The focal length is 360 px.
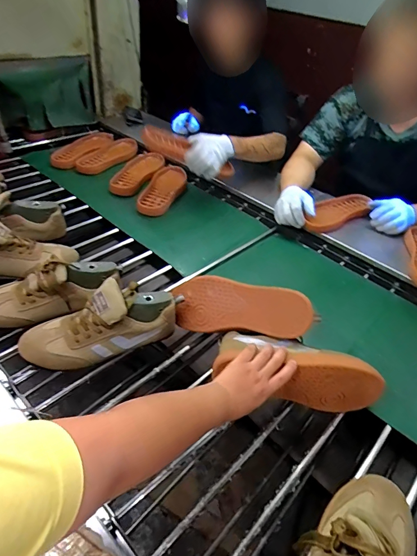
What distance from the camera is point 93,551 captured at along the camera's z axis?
420 millimetres

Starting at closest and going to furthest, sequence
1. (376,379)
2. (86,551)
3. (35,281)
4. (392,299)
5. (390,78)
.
1. (86,551)
2. (376,379)
3. (35,281)
4. (392,299)
5. (390,78)

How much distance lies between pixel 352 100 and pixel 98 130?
0.981 metres

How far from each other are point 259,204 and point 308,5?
2.686 feet

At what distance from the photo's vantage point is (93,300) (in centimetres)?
62.0

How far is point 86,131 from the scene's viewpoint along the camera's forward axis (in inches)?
58.22

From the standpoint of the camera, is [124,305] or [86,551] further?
[124,305]

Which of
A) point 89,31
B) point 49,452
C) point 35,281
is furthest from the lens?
point 89,31

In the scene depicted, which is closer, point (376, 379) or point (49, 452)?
point (49, 452)

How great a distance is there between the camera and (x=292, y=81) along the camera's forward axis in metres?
1.663

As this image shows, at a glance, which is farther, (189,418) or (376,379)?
(376,379)

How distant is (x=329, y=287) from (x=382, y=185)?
550mm

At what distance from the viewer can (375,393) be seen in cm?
60.7

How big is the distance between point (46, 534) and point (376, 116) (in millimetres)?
1278

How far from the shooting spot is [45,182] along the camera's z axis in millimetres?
1192

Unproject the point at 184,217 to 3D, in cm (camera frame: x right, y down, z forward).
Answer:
(-7.4, -18.5, 108.9)

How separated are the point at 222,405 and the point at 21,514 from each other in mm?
304

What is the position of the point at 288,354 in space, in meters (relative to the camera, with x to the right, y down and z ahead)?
(0.134, 0.127, 0.600)

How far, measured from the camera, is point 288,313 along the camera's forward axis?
62.3cm

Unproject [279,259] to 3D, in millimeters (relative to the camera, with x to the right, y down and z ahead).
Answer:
(186, -48, 939)

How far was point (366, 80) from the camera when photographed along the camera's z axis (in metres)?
1.045

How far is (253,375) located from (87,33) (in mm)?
1305

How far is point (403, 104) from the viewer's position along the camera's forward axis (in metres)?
1.093
